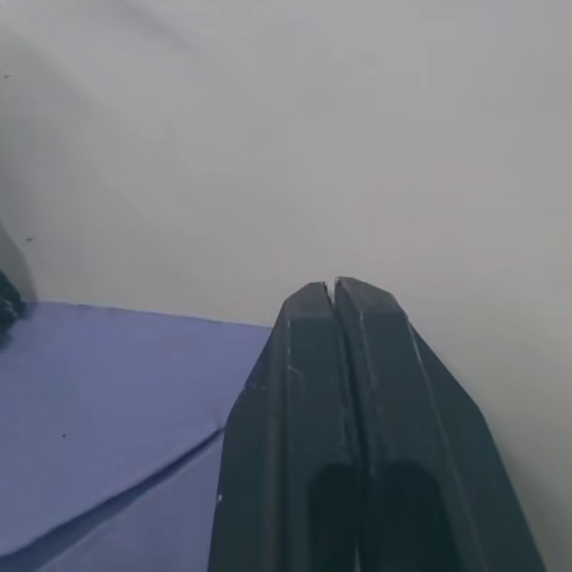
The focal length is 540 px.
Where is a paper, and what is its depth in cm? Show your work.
Location: (15, 423)
Edges: (60, 305), (60, 524)
Span in pixels = 524 - 305 = 219 px
Real span ≈ 3.9 cm
Distance from the camera = focal length · real span / span in pixels = 540 · 3.9 / 219 = 9.6 cm
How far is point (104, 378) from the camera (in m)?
0.095
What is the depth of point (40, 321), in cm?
10.2
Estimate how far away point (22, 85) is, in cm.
14.4
